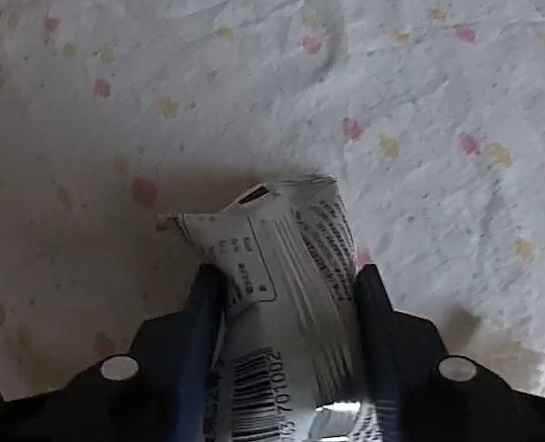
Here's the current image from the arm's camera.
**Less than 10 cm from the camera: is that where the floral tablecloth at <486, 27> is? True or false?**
false

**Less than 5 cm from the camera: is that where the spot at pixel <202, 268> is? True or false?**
false

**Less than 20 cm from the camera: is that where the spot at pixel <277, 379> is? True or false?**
true

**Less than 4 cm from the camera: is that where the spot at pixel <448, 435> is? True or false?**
false

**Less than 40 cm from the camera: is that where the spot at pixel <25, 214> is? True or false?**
true

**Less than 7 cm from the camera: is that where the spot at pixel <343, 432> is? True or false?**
false

